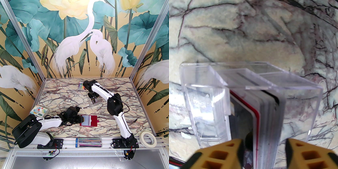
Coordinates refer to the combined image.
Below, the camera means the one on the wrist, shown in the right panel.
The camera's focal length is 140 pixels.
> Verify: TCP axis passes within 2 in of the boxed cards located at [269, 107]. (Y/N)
Y
